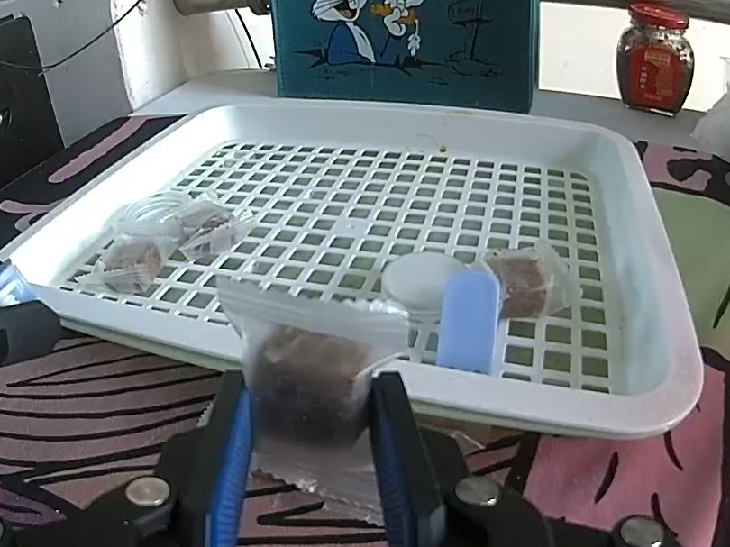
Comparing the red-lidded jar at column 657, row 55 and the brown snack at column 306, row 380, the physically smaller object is the brown snack.
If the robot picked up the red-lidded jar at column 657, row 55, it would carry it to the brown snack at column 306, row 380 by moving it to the left in the frame.
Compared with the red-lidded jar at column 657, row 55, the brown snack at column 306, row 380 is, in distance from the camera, closer.
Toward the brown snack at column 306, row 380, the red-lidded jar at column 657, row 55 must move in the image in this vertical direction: down.
